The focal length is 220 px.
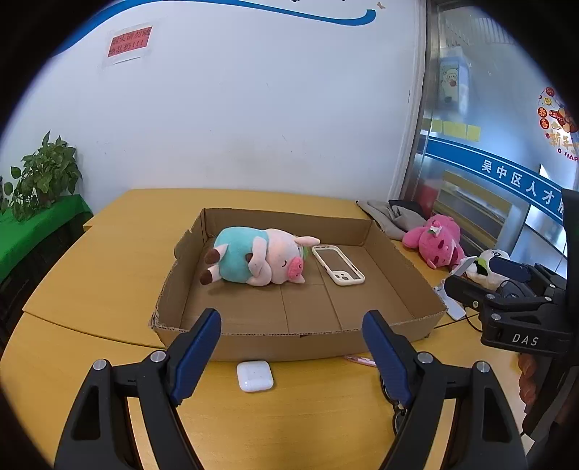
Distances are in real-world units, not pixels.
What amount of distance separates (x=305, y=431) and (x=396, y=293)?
36.2cm

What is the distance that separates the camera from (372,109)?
84.9 cm

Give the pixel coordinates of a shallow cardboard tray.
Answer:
(290, 345)

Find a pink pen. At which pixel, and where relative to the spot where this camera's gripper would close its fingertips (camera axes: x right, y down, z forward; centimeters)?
[360,360], offset (10.7, 13.4, 16.8)

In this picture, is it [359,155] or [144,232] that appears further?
[359,155]

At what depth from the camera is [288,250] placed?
15.75 inches

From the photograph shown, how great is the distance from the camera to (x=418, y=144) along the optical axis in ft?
3.105

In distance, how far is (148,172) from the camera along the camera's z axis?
2.666 feet

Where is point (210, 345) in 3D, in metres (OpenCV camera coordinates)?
(-0.039, 0.047, 0.098)

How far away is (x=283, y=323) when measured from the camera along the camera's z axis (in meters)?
0.349

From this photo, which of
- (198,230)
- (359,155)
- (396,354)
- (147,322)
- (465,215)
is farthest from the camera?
(359,155)

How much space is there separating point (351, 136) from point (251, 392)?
1.024 m

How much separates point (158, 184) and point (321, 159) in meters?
0.746

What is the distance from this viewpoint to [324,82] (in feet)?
2.486

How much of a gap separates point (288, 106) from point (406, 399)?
98.6 cm

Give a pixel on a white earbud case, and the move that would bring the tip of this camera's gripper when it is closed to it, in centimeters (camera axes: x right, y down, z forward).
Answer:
(254, 376), offset (-4.5, 12.4, 11.7)

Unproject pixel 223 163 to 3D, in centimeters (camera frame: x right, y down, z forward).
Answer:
(-28.6, -36.9, 87.5)

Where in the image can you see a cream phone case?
[338, 265]

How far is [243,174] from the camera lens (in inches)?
36.16

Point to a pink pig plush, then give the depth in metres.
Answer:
[261,259], 0.374 metres

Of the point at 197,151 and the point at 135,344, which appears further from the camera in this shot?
the point at 197,151

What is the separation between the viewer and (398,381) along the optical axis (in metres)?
0.067
